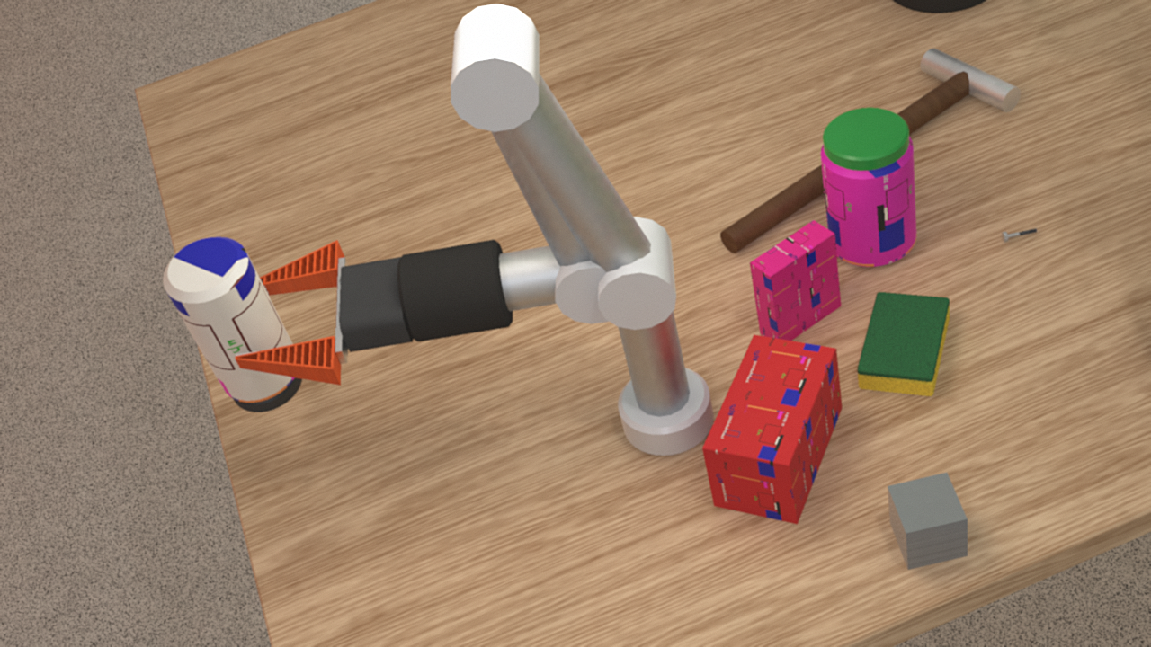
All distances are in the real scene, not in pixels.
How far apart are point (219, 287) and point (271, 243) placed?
459 millimetres

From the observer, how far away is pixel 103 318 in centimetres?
280.7

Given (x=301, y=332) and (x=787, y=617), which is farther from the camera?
(x=301, y=332)

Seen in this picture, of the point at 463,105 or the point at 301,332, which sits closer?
the point at 463,105

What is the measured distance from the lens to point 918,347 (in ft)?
3.97

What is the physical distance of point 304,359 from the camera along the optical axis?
110.7cm

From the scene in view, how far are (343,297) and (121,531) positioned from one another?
1.44m

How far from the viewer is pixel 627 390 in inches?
48.31

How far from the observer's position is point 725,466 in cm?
112.0

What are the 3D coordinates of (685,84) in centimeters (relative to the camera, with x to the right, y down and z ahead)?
(12.1, -26.4, 158.5)

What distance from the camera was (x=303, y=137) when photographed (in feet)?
5.43

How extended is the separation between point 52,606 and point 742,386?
156.7 cm

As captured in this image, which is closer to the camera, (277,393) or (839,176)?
(277,393)

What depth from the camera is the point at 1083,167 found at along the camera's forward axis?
1.36 metres

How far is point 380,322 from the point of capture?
43.64 inches

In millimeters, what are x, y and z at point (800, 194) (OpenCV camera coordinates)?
(217, -124, 1383)

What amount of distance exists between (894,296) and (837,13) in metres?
0.49

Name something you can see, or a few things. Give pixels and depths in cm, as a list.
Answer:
- jar [869,186]: 125.1 cm
